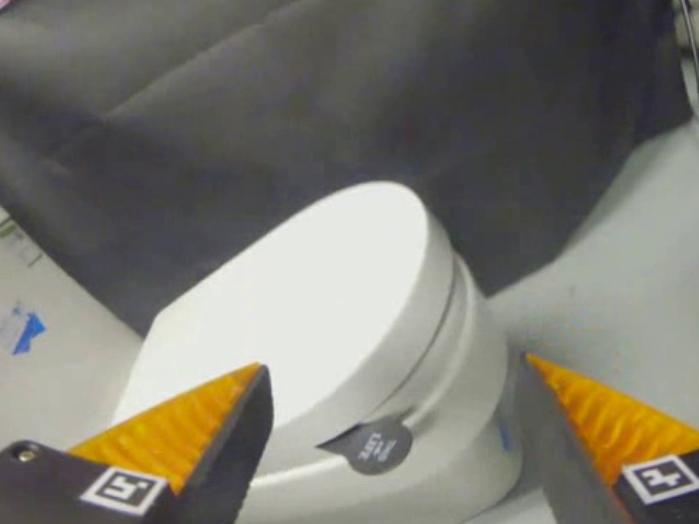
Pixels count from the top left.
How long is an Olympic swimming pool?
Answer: 50 metres
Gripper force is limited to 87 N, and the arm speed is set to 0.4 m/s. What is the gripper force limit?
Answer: The gripper force limit is 87 N.
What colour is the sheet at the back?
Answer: The sheet is dark grey.
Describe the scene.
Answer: A white, rounded object with a lid sits on a pale surface between two gripper fingers. A dark sheet hangs or lies behind it. A bit of blue tape is visible off to the left.
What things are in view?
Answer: A white lidded container, dark cloth, gripper fingers, blue tape.
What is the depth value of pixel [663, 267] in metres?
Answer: 0.74 m
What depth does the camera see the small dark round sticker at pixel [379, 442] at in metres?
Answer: 0.27 m
